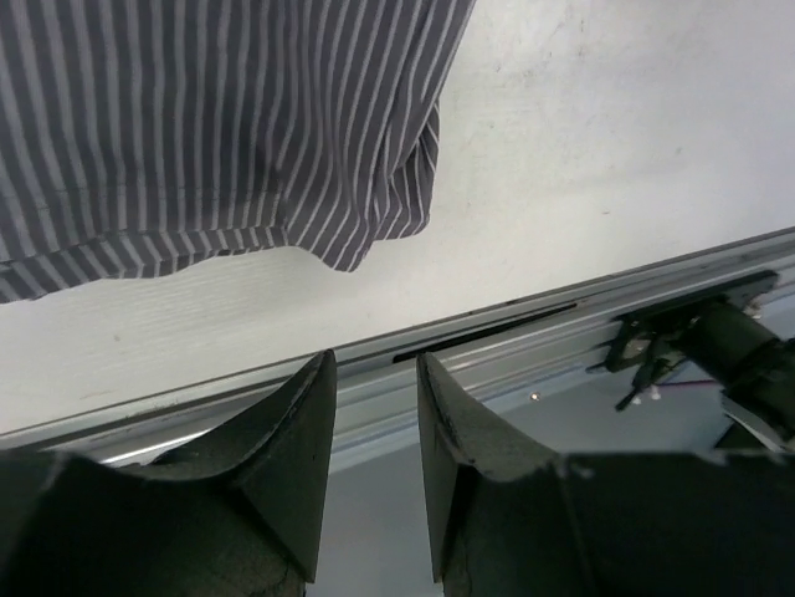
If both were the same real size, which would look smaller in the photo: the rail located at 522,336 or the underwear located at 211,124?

The rail

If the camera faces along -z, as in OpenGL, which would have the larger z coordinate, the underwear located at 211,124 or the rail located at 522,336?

The underwear

